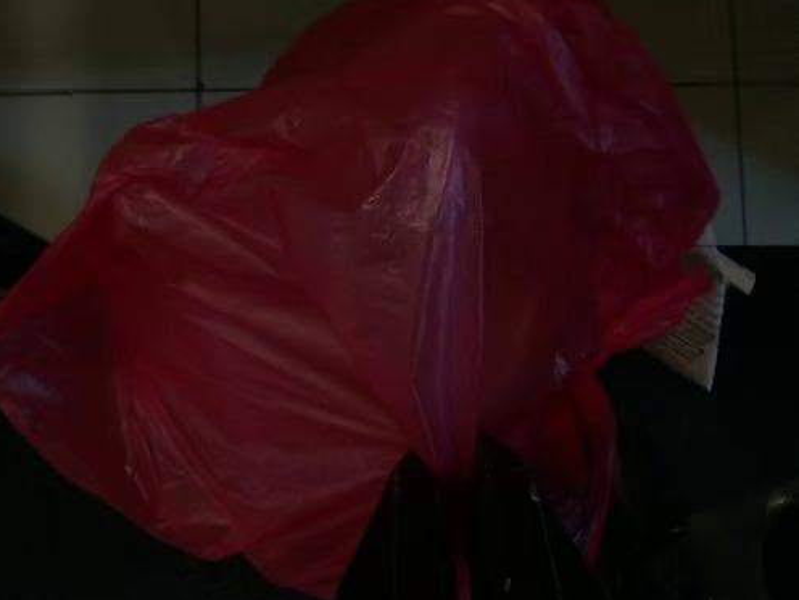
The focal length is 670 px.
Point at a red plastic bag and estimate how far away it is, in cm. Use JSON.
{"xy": [369, 260], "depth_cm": 10.6}
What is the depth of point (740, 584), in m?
0.354
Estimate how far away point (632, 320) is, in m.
0.143
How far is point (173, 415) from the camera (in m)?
0.142
